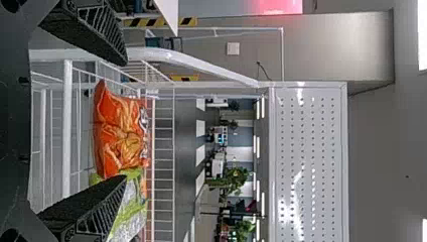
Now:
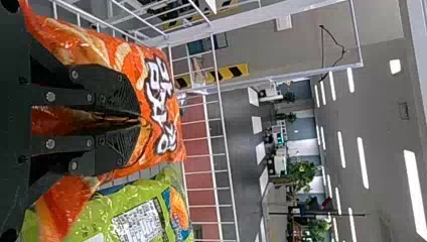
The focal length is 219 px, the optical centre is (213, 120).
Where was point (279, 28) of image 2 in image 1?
[229, 53]
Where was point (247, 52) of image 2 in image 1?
hidden
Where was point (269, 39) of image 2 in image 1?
[219, 60]
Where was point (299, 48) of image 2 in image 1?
[242, 73]
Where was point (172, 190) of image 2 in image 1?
[141, 176]
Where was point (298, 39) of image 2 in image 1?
[242, 65]
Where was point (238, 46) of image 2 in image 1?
hidden
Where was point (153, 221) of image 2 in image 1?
[132, 190]
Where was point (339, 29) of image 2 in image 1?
[274, 64]
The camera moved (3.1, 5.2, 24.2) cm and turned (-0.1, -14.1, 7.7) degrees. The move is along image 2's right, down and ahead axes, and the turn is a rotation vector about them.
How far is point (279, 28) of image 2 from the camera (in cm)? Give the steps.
Same point in image 1: (229, 53)
Lens distortion: small
Without the rotation = (229, 53) rotated by (0.1, 14.1, -7.7) degrees = (275, 44)
Parallax in y = 44 - 28 = 16 px
Pixels from centre = 44 - 120 = -76 px
Depth = (focal length * move down - pixels from centre * move ahead) / parallax = (219 * 5.2 - (-76) * 24.2) / 16 = (1138.8 - (-1839.2)) / 16 = 2978 / 16 = 186.1 cm
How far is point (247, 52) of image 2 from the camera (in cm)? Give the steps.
Same point in image 1: hidden, so can't triangulate
Depth by eye ~ 196.2 cm
